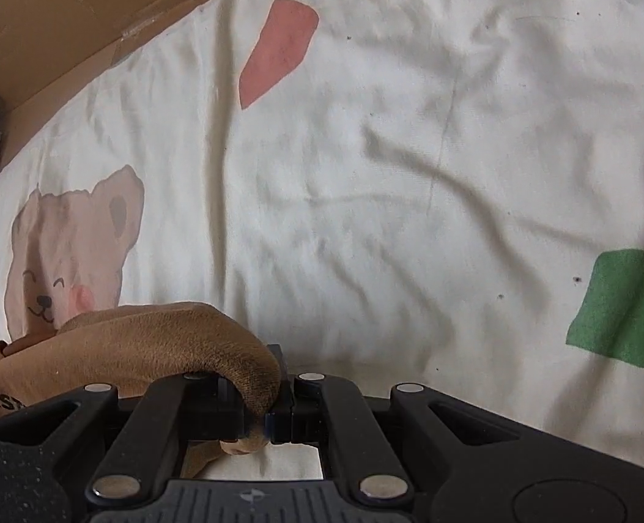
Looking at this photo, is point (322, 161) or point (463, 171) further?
point (322, 161)

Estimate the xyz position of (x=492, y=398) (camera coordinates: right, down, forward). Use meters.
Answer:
(0.065, 0.051, 0.157)

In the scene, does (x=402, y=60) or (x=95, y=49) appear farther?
(x=95, y=49)

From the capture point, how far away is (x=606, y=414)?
0.13 meters

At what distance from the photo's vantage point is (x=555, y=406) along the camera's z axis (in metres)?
0.14

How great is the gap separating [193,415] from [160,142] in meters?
0.25

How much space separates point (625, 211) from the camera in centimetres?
14.4

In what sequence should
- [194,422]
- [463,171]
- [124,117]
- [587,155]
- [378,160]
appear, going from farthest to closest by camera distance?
[124,117] > [378,160] > [463,171] > [587,155] > [194,422]

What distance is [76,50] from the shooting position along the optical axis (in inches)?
17.77

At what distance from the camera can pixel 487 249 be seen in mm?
173

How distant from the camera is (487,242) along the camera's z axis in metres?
0.17

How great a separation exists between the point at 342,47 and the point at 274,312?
15.0 centimetres

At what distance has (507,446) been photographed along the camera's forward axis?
0.07 m

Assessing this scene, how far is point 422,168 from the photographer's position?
0.20 metres

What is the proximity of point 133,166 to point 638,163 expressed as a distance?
0.31m

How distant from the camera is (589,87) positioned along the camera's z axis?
0.523 feet

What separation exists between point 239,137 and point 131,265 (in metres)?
0.11

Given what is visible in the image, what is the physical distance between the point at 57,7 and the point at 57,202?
23.8cm

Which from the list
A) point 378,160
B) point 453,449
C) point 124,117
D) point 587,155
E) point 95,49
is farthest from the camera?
point 95,49

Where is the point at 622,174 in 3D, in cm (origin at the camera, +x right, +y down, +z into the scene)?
(11.9, -3.2, 14.7)

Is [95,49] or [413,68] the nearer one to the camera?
[413,68]

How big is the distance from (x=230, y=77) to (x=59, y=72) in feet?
1.24

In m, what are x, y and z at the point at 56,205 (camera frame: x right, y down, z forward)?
(-0.228, -0.048, 0.343)
